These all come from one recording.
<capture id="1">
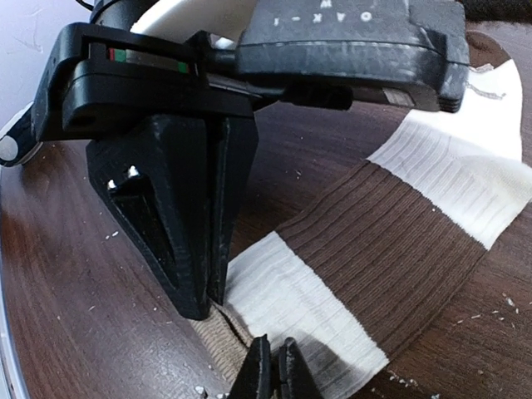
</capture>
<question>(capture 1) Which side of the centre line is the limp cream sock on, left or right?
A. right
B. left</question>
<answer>A</answer>
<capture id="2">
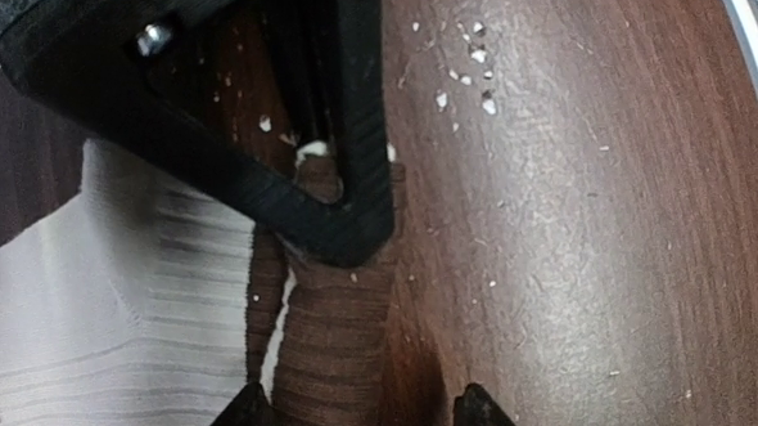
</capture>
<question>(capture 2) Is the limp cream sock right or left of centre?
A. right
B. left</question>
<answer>B</answer>
